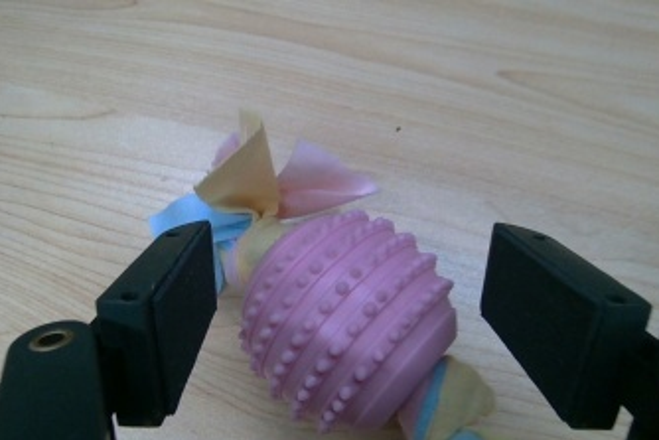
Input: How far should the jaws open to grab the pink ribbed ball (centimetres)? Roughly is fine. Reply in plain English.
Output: 5 cm
